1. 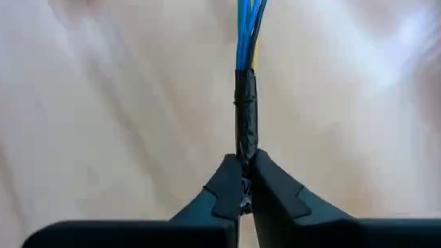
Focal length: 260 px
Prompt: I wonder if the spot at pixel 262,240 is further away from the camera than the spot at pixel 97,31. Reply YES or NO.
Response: NO

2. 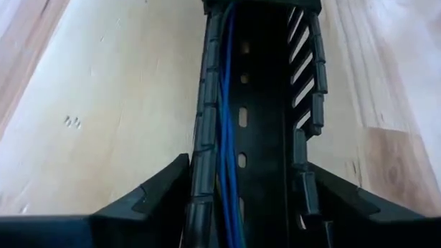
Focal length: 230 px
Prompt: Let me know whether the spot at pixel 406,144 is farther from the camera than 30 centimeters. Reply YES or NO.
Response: NO

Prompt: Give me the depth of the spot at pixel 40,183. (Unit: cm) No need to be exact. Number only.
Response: 9

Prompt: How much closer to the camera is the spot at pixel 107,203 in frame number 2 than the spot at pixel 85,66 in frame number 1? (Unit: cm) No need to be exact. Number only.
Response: 13

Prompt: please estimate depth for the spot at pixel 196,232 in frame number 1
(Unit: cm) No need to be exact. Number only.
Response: 3

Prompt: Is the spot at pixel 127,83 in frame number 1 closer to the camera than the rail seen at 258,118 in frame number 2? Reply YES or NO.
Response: NO

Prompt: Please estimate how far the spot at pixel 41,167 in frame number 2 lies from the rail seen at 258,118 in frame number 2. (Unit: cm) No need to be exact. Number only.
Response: 9

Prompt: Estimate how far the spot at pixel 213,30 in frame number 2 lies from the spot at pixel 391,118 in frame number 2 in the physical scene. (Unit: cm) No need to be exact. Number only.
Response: 11

